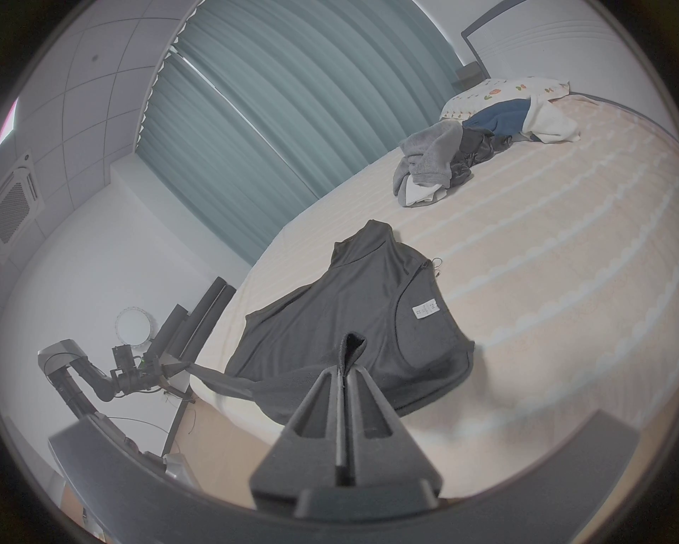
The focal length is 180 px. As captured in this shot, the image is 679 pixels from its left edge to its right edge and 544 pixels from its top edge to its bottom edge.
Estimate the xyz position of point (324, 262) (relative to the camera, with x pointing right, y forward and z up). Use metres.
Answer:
(-0.042, 0.526, 0.026)

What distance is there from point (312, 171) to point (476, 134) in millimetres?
1505

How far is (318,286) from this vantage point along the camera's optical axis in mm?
444

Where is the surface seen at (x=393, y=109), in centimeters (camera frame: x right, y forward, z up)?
(41.9, 109.8, 124.7)

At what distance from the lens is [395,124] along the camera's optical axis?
1175mm

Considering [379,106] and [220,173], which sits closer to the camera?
[379,106]

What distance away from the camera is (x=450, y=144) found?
33.7 centimetres

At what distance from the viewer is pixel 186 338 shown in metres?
1.647

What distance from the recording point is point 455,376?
14.8 centimetres

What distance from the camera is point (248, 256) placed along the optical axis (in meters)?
2.571

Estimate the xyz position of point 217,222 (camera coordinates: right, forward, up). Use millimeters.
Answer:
(-1635, 2135, 666)

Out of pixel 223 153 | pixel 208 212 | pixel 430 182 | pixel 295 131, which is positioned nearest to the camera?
pixel 430 182

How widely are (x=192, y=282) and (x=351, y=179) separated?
2238 mm

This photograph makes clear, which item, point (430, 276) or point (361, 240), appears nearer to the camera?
point (430, 276)

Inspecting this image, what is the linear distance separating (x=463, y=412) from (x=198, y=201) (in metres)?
2.842

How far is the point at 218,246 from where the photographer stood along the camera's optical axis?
90.37 inches

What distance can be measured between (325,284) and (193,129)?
224.7 cm

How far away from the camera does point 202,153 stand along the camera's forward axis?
1.467m

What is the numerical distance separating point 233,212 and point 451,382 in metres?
2.492

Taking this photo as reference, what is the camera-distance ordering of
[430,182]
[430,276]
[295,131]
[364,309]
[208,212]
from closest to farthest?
[430,276] → [364,309] → [430,182] → [295,131] → [208,212]

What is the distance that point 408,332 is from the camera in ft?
0.730

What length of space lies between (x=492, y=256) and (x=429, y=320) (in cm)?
12.7

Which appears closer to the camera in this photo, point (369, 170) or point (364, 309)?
point (364, 309)
